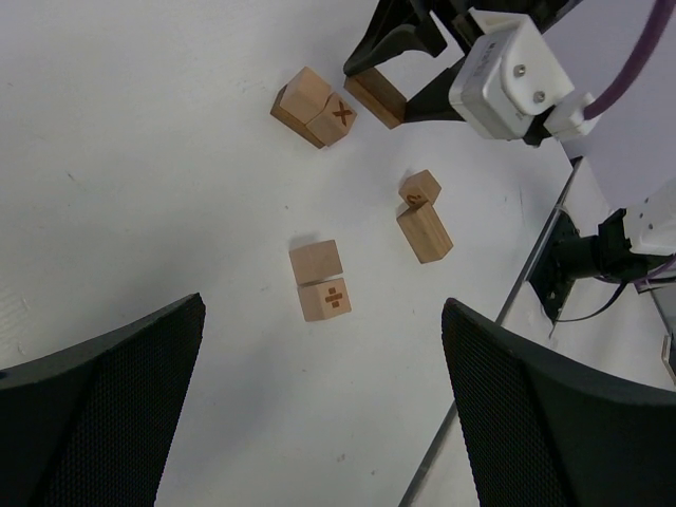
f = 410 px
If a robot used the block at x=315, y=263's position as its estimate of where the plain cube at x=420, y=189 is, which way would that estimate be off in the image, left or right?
Left.
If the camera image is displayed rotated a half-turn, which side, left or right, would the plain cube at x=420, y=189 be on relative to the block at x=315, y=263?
Left.
